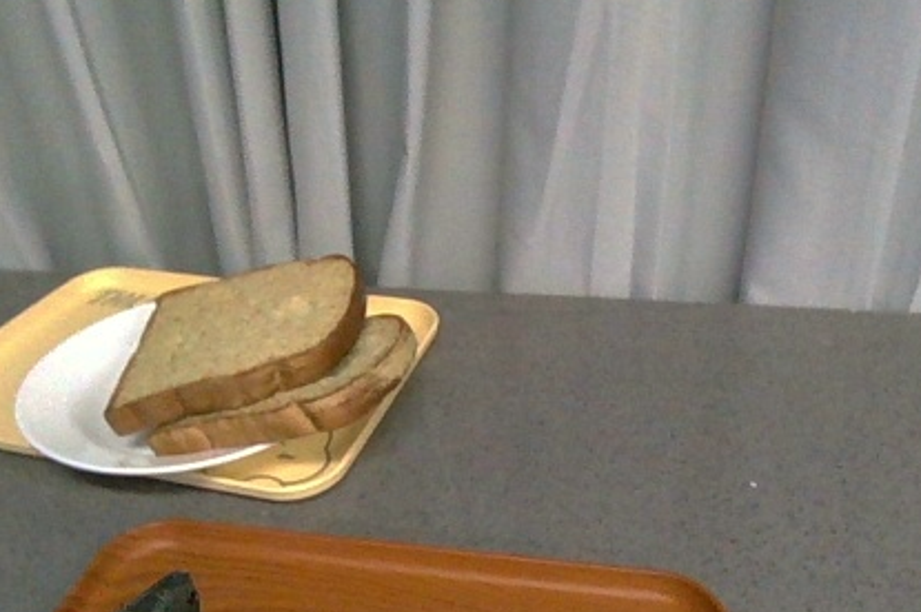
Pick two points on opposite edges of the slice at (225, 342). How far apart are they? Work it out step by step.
Real size ≈ 14.1 cm
Edge pixels: (125, 368), (362, 309)
Apparent size = √((362 − 125)² + (368 − 309)²) = 244 px
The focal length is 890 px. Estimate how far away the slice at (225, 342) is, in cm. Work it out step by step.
Depth = focal length × real size ÷ apparent size = 890 × 14.1 ÷ 244 = 51.4 cm
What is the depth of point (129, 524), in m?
0.482
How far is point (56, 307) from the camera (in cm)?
68.8
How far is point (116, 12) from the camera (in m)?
0.635
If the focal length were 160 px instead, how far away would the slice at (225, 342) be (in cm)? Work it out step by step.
Depth = focal length × real size ÷ apparent size = 160 × 14.1 ÷ 244 = 9.2 cm
